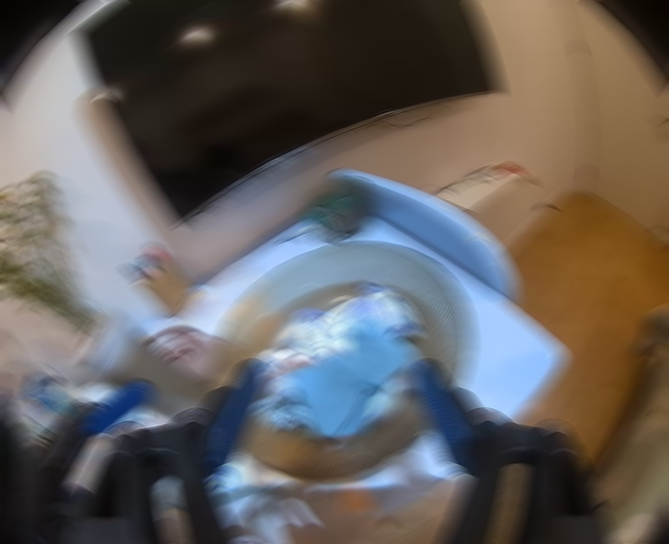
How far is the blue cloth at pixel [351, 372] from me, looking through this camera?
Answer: 8.1 inches
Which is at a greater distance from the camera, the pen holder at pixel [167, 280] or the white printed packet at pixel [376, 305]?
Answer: The pen holder
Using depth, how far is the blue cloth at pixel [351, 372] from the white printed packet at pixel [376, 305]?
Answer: 3.4 inches
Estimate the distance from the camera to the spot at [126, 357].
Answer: 6.6 inches
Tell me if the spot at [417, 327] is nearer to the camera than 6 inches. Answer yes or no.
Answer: No
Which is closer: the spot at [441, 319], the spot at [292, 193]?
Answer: The spot at [441, 319]
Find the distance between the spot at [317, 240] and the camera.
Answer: 19.4 inches
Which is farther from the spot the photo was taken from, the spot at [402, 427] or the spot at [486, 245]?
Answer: The spot at [486, 245]
